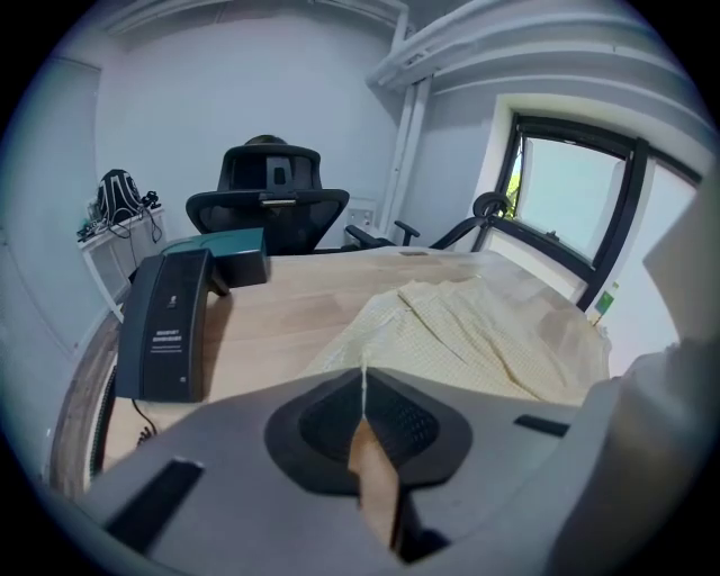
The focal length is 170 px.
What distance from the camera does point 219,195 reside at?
0.324m

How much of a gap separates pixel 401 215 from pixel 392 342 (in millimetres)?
1638

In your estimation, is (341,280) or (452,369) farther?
(341,280)

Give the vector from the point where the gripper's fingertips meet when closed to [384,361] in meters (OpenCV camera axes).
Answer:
(0.022, 0.042, 0.092)

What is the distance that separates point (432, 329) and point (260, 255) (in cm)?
31.4

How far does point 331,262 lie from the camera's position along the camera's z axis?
40.7 centimetres

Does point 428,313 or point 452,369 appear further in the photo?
point 428,313

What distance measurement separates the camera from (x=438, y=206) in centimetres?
127.3

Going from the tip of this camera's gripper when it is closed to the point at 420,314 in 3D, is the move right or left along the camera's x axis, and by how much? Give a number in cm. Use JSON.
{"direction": "right", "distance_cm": 9.1}

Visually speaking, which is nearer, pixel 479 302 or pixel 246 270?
pixel 246 270

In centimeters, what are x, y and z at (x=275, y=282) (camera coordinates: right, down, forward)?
(-16.4, -0.6, 30.6)

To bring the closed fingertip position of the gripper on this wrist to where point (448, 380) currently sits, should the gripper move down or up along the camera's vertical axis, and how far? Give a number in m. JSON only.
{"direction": "down", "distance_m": 0.067}

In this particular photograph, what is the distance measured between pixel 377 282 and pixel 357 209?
5.136ft

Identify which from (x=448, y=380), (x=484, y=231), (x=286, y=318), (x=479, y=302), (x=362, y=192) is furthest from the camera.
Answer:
(x=362, y=192)

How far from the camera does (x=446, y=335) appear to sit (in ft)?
0.791

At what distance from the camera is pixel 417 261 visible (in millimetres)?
491

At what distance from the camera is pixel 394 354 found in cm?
21.3

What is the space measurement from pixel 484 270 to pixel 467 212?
0.756 meters

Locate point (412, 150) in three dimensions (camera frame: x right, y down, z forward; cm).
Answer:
(45.3, -118.9, 121.0)

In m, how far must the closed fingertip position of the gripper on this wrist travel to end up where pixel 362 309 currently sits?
0.163

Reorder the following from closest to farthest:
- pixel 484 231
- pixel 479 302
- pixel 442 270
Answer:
pixel 479 302 < pixel 442 270 < pixel 484 231

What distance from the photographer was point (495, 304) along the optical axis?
13.20 inches

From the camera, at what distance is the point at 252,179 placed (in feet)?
1.305

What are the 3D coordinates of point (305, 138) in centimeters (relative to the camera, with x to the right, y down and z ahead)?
(-49.1, -132.2, 119.4)

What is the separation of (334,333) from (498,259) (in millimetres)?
907

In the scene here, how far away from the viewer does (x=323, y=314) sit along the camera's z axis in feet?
0.845

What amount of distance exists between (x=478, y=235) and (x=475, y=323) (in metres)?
1.310
